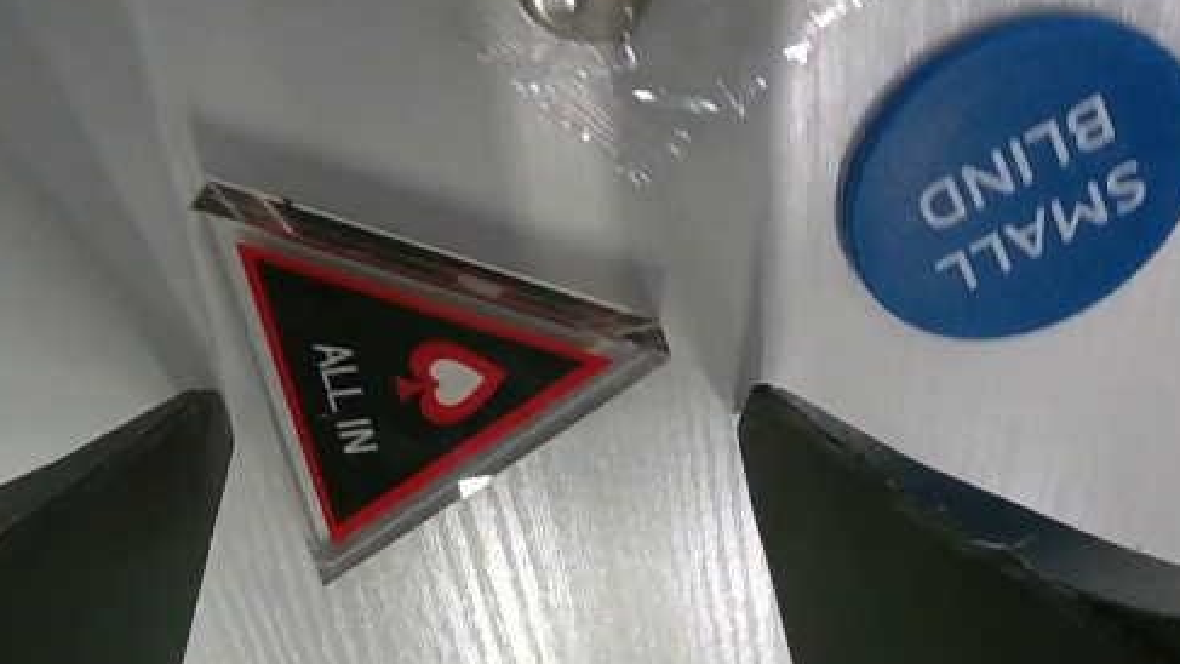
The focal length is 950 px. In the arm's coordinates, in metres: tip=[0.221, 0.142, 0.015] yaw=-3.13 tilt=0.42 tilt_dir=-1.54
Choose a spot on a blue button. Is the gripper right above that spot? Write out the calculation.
Blue button: pixel (1023, 170)
Going straight down, the gripper lands at: (480, 410)
Gap right in the picture ~ 0.075 m
Gap up in the picture ~ 0.039 m
Picture right, in the arm's axes = (cos(yaw), sin(yaw)) = (cos(-3.13), sin(-3.13)) = (-1.000, -0.012)
Picture up, in the arm's axes = (-sin(yaw), cos(yaw)) = (0.012, -1.000)
Move = gap right * picture right + gap up * picture up = 0.075 * (-1.000, -0.012) + 0.039 * (0.012, -1.000) = (-0.075, -0.040) m
Target = tip + move = (0.221, 0.142) + (-0.075, -0.040) = (0.146, 0.102) m
Length of the move = sqrt((-0.075)**2 + (-0.040)**2) = 0.085 m
Lined up (within 0.02 m)? 0.085 >= 0.02, so no
